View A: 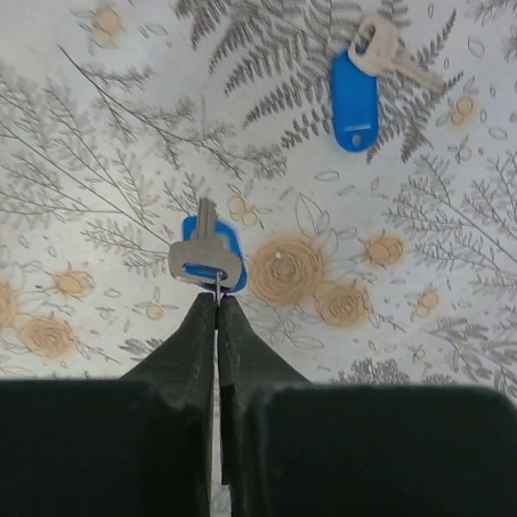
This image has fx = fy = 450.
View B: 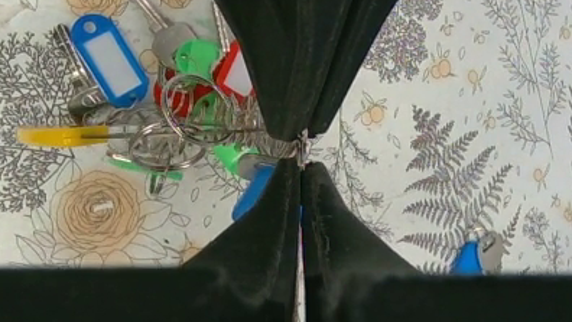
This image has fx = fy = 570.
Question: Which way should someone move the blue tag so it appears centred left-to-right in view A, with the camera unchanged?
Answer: left

